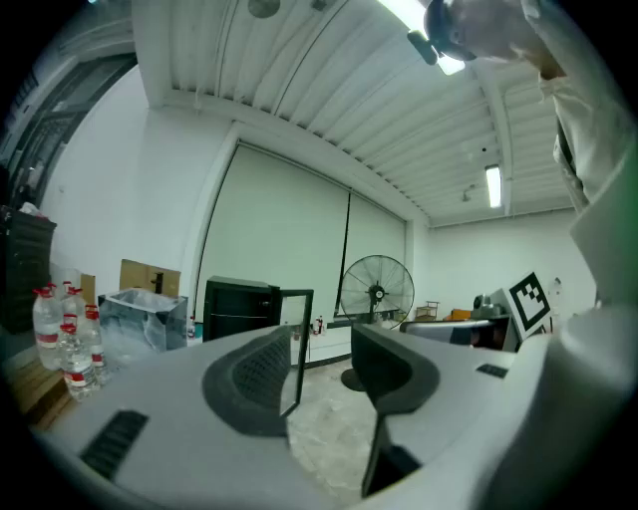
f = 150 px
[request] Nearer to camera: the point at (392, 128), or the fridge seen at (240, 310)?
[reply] The fridge seen at (240, 310)
